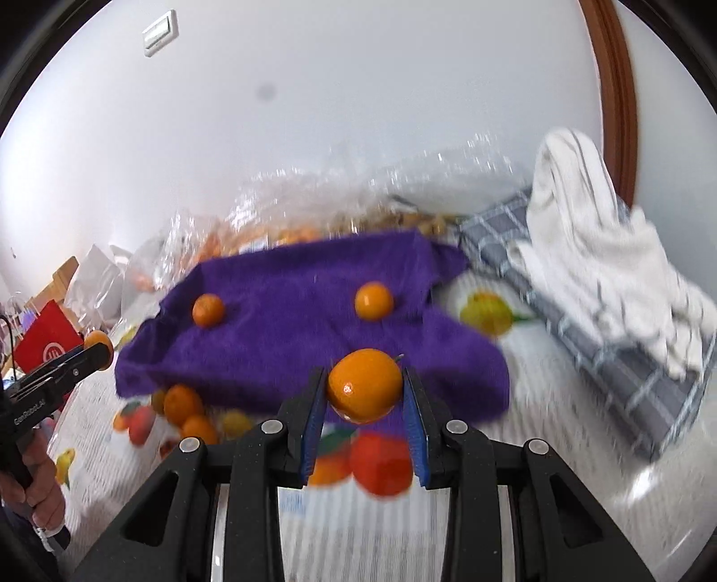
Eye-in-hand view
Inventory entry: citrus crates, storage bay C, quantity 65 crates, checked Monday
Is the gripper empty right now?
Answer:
No, it isn't.
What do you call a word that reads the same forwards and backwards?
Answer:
A palindrome
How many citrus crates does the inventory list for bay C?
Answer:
The inventory lists 65 crates.
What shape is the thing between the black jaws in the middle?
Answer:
It is round, like a ball.
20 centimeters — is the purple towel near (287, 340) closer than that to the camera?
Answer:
No.
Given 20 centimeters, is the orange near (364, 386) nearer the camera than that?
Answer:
Yes.
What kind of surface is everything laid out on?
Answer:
Things are on a table with a pale, fruit-patterned covering.
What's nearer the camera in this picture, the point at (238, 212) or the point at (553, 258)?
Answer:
point at (553, 258)
